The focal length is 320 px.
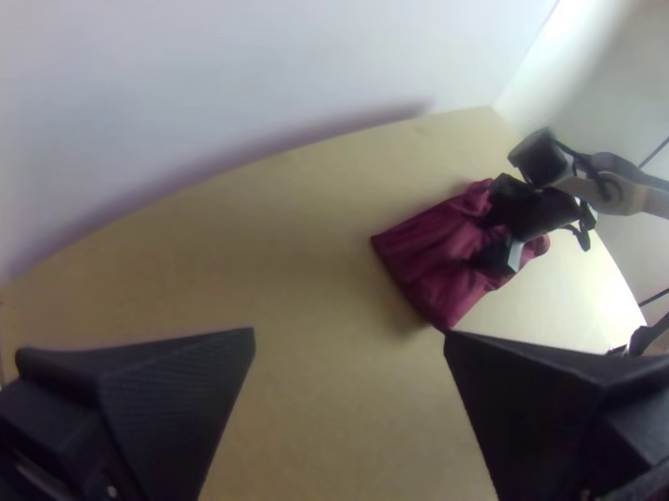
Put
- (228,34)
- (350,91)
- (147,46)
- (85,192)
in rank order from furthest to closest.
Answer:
(350,91) → (85,192) → (228,34) → (147,46)

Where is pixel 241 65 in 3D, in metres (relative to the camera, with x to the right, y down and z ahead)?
(-0.156, -0.305, 0.448)

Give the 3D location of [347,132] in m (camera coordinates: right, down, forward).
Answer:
(0.029, -0.294, 0.758)

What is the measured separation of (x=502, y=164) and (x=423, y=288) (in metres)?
0.398

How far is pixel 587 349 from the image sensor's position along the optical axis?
452 millimetres

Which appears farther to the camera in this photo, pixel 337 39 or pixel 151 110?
pixel 337 39

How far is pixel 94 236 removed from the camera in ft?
1.331

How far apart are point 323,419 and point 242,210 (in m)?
0.317

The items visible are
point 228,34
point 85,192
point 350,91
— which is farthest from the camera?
point 350,91

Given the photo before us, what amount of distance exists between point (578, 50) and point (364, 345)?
4.954 feet

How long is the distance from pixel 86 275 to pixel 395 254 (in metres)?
0.472

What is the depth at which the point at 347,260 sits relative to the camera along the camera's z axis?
0.458 m

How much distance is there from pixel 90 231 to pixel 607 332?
1.105 metres

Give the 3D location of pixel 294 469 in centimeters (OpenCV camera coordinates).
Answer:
(-5.1, 26.2, 31.7)

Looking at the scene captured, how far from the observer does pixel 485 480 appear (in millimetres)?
330

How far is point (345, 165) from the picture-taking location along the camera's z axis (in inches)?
21.28

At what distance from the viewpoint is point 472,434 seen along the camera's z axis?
1.189 feet

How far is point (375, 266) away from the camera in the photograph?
1.511 ft

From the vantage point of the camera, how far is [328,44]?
498 millimetres

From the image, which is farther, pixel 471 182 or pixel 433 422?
pixel 471 182

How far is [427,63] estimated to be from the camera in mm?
663

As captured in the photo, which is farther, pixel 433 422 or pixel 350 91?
pixel 350 91

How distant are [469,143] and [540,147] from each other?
36.4 centimetres
